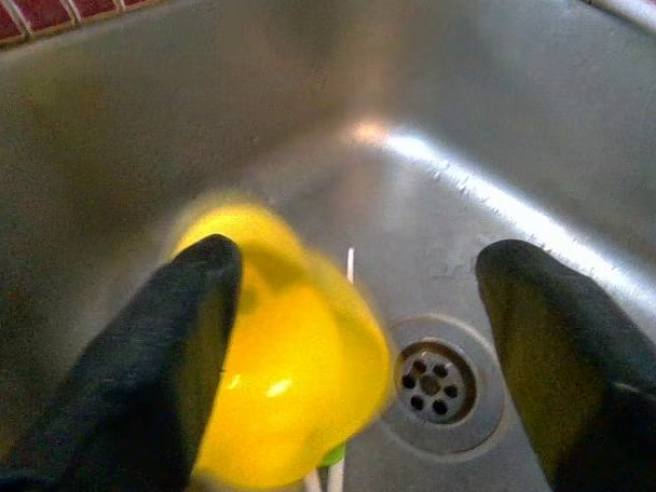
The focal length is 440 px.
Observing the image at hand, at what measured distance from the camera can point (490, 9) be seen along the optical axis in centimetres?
25.3

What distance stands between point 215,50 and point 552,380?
8.84 inches

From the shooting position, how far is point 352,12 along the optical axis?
0.270 m

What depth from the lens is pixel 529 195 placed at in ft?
0.993

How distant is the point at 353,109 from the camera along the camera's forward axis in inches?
12.67

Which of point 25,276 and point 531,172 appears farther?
point 531,172

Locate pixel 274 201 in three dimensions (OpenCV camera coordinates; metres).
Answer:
(-0.039, -0.032, 0.312)

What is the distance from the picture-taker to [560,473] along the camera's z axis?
0.226ft

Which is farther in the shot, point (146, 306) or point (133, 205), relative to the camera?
point (133, 205)

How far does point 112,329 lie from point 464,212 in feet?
0.965

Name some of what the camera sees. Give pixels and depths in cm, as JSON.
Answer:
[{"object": "drain", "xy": [429, 384], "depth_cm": 26.3}]

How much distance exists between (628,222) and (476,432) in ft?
0.516

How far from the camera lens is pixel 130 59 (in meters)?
0.199

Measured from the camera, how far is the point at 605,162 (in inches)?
10.04

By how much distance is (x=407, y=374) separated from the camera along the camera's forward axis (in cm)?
26.5

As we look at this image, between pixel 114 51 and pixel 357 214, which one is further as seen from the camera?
pixel 357 214

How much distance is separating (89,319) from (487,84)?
28.3 cm

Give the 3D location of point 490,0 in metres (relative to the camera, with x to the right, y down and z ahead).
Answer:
(0.095, -0.144, 0.251)
